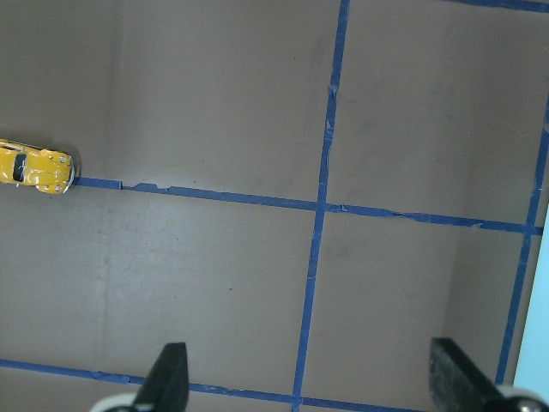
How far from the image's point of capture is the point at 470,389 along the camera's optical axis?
0.374 ft

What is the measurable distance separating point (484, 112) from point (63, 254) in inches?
20.15

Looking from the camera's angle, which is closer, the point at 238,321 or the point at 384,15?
the point at 384,15

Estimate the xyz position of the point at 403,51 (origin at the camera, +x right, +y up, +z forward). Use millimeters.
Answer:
(138, 168, 433)

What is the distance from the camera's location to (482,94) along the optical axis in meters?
0.436

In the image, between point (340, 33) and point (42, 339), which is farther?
point (42, 339)

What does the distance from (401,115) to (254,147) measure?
0.168 m

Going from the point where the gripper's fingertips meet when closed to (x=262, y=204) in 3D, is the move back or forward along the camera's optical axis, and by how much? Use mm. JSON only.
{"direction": "forward", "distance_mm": 300}

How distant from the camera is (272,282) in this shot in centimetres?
47.2

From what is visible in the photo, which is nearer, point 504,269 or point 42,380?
point 504,269

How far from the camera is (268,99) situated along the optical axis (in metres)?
0.445

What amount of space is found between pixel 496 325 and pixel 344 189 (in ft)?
0.795

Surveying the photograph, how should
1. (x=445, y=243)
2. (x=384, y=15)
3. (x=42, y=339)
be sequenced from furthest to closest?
(x=42, y=339) → (x=445, y=243) → (x=384, y=15)

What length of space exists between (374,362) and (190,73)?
400 millimetres

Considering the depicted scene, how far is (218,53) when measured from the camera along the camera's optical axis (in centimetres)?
44.1

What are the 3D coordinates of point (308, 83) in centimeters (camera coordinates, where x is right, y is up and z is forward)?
(3.5, 13.5, 44.1)

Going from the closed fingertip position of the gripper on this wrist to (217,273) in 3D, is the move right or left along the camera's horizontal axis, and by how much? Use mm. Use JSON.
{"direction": "left", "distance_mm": 81}

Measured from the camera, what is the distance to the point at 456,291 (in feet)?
1.526

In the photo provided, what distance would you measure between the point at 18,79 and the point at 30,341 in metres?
0.315

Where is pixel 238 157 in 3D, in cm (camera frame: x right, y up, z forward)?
(-4.4, 5.5, 45.5)

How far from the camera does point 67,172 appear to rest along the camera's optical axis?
44.3 centimetres

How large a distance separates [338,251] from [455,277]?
0.455 ft

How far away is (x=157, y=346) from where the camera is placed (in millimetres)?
487

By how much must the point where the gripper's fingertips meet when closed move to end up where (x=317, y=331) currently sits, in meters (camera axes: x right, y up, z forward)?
(0.038, -0.093, 0.317)

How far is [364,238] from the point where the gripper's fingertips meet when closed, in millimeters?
315

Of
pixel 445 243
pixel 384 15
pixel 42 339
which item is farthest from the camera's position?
pixel 42 339

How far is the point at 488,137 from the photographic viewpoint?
44.2 cm
